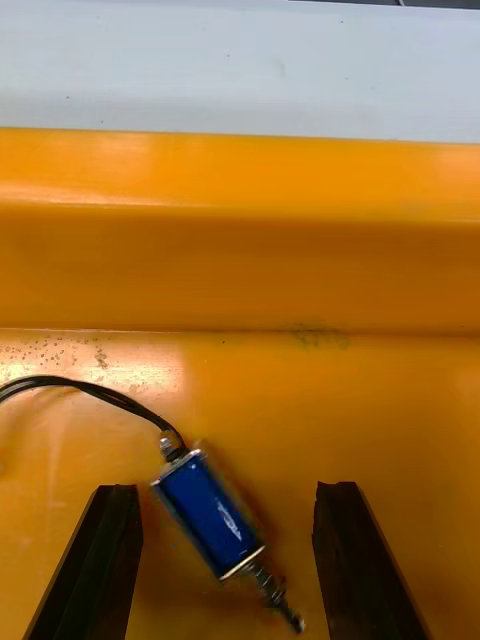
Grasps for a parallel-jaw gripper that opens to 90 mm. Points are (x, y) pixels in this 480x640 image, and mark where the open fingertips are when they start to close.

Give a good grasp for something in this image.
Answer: [[158, 569], [262, 462]]

